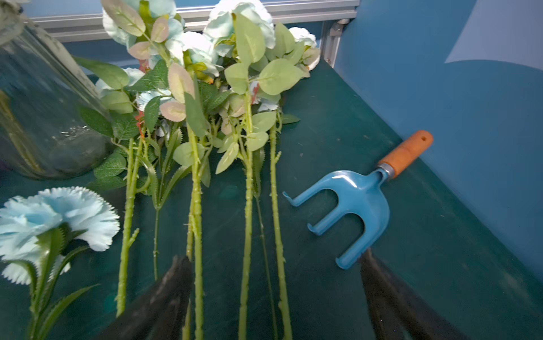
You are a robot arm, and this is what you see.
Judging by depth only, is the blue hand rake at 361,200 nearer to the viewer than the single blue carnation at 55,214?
No.
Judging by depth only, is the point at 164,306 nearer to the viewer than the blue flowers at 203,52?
Yes.
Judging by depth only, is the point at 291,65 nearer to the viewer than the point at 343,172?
Yes.
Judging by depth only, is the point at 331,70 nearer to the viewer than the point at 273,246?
No.
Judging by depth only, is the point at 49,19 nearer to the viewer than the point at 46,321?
No.
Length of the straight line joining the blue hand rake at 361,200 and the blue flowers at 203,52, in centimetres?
Just about 24.3 cm.
